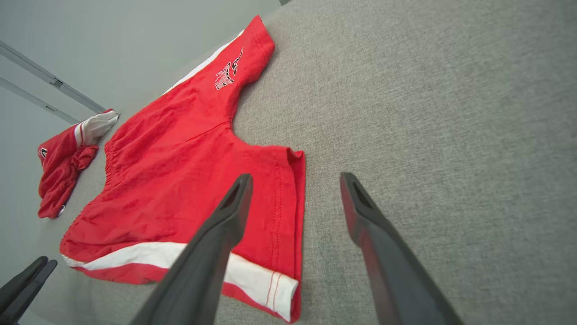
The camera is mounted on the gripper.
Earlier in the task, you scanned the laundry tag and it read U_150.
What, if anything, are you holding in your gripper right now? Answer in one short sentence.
I am not holding anything.

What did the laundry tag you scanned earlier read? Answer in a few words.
It read U_150.

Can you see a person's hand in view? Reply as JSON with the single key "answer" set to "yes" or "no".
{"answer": "no"}

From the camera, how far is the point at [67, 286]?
29.8 cm

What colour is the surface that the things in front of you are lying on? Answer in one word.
Grey

